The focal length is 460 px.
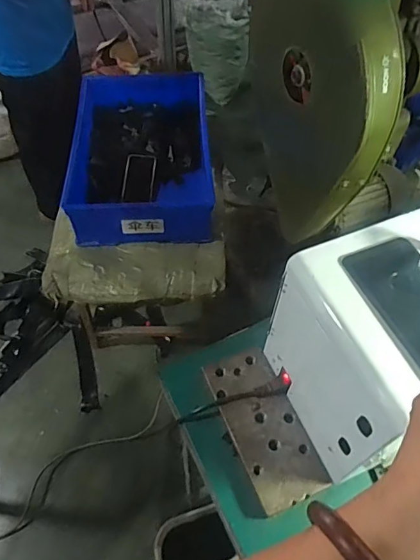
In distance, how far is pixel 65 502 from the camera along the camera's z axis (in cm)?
143.2

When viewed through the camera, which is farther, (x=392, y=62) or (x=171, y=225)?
(x=171, y=225)

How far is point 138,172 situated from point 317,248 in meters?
0.850

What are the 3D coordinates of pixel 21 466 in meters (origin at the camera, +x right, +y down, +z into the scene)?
(-0.603, 0.591, 1.461)

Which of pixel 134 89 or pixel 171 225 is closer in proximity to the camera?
pixel 171 225

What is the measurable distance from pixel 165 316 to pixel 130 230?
2.021 feet

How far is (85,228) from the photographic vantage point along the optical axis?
1099 mm

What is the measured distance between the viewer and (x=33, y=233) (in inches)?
76.25

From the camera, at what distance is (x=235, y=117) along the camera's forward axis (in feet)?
8.495

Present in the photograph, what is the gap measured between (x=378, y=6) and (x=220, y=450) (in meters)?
0.723

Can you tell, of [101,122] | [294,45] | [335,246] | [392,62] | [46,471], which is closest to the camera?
[335,246]

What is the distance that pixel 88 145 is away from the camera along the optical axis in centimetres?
129.2

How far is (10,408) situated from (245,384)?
118.0cm

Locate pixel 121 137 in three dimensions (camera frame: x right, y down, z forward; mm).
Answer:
(-262, -425, 1338)

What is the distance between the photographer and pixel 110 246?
1145 millimetres

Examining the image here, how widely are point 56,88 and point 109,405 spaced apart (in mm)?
1090

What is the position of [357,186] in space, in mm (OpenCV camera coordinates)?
(296, -190, 928)

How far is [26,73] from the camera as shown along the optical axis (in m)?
1.383

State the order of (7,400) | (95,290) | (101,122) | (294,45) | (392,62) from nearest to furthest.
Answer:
1. (392,62)
2. (294,45)
3. (95,290)
4. (101,122)
5. (7,400)

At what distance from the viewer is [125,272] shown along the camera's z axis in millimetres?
1110

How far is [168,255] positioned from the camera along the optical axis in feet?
3.757

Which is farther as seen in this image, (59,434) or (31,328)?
(31,328)

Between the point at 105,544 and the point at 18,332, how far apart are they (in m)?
0.792
